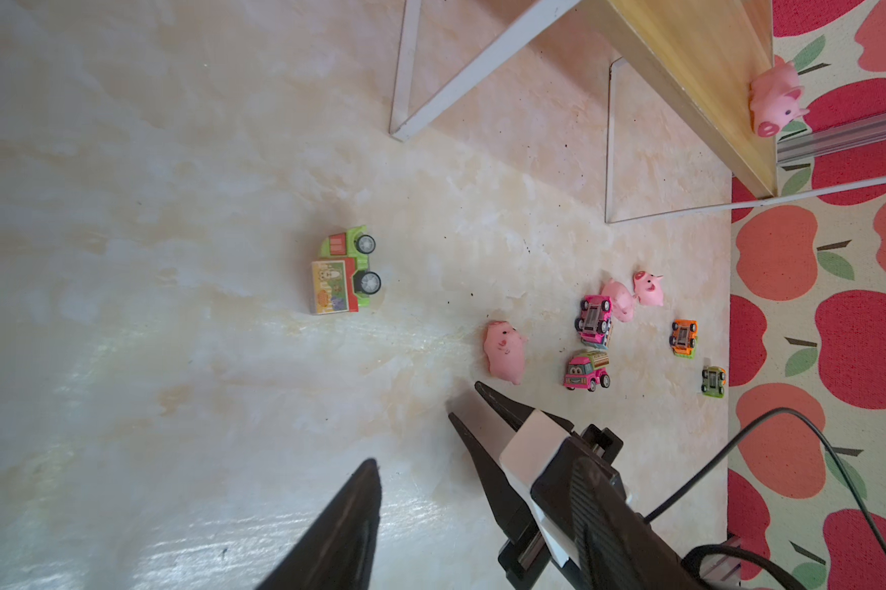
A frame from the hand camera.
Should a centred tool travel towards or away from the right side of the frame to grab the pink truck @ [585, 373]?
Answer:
towards
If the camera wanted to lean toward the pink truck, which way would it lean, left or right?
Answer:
right
